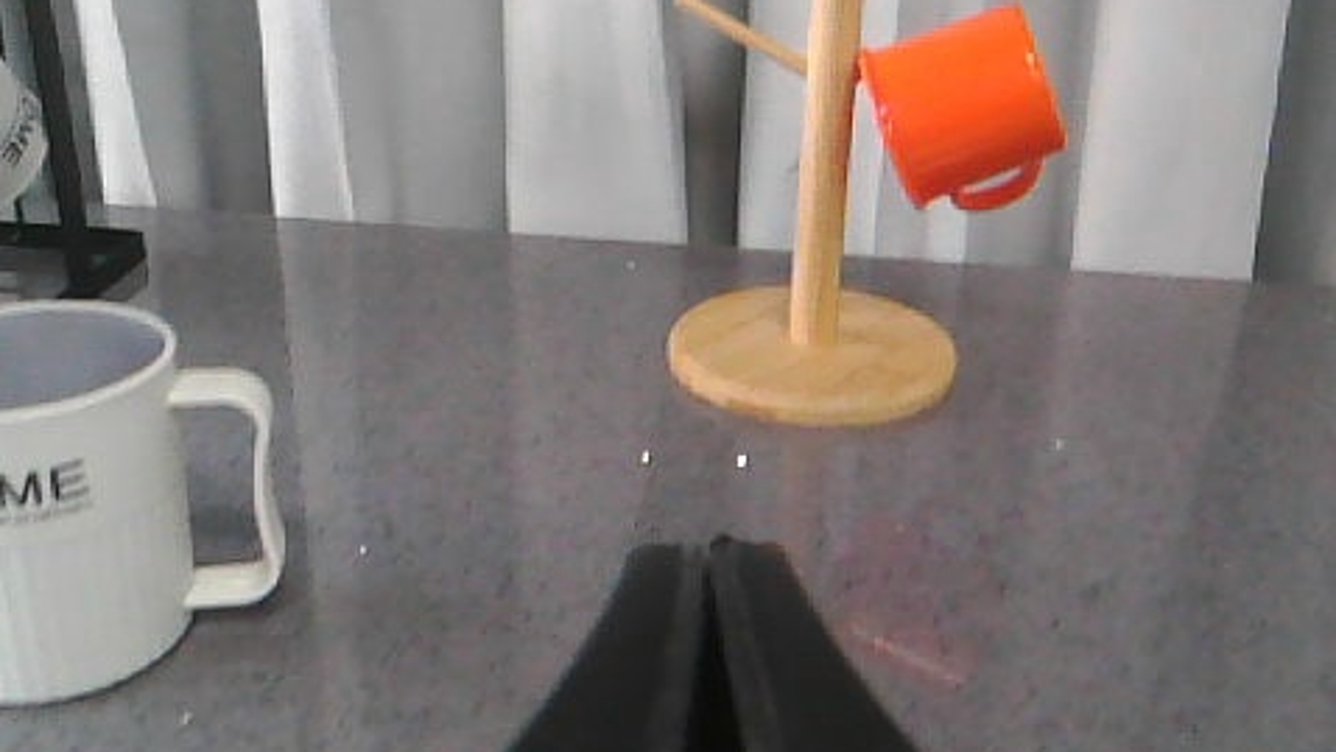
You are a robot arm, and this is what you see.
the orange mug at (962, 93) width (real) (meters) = 0.07
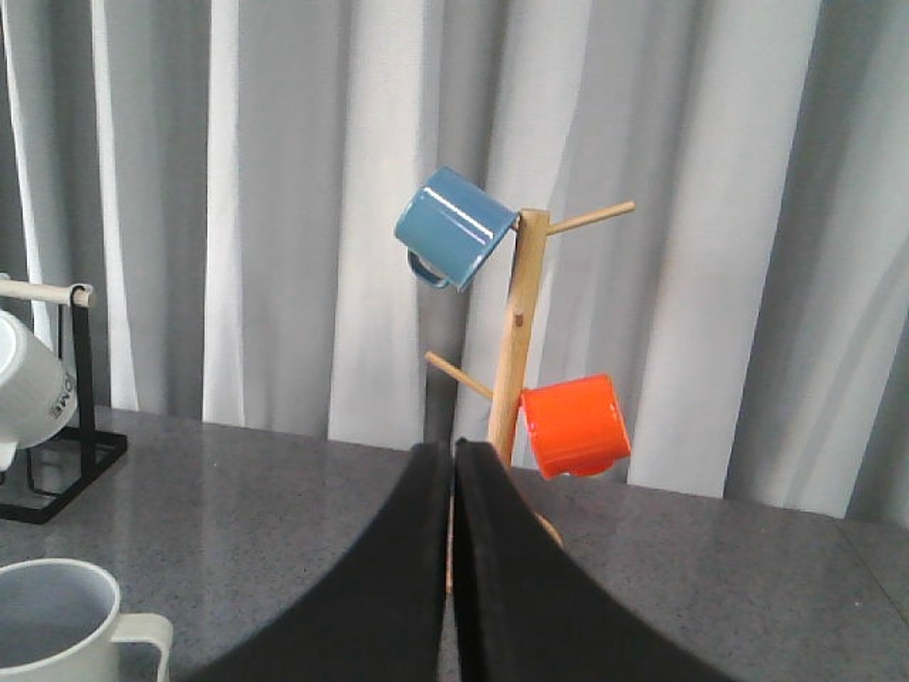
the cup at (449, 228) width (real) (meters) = 0.07
